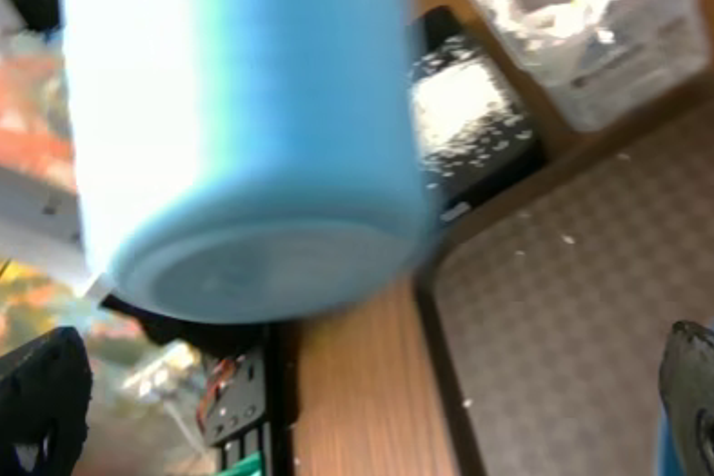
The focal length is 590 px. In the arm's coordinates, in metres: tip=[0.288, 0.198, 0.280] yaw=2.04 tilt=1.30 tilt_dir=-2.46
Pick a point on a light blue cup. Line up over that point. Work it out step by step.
Light blue cup: at (240, 42)
Spot straight below the gripper: below the image
Offset right in the image ≈ 0.010 m
Offset up in the image ≈ 0.033 m
Image right, in the arm's axes = (cos(yaw), sin(yaw)) = (cos(2.04), sin(2.04)) = (-0.452, 0.892)
Image up, in the arm's axes = (-sin(yaw), cos(yaw)) = (-0.892, -0.452)
Move = offset right · image right + offset up · image up = 0.010 · (-0.452, 0.892) + 0.033 · (-0.892, -0.452) = (-0.034, -0.006) m
New position = tip + move = (0.288, 0.198) + (-0.034, -0.006) = (0.254, 0.192) m
Distance to move = √((-0.034)² + (-0.006)²) = 0.035 m
Lined up already (within 0.02 m)? 0.035 ≥ 0.02, so no
